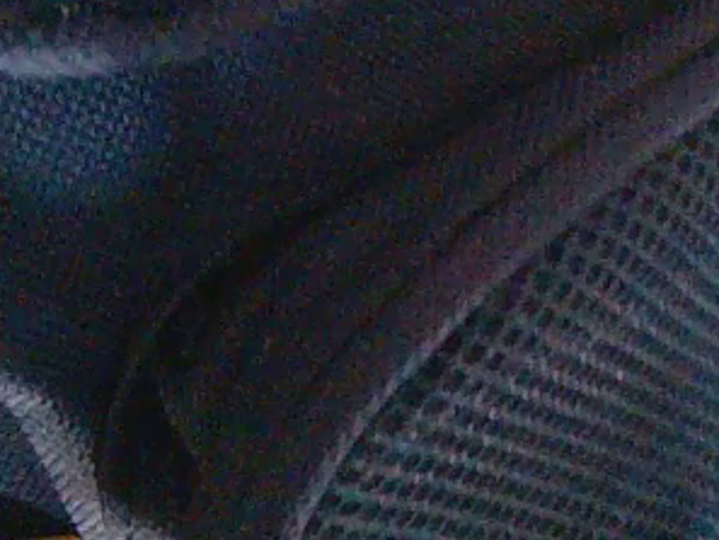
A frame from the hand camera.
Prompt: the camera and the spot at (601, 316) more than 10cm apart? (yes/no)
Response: no

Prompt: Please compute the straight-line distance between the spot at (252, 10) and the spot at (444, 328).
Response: 3.1cm

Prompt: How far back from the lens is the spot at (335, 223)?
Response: 8.8cm

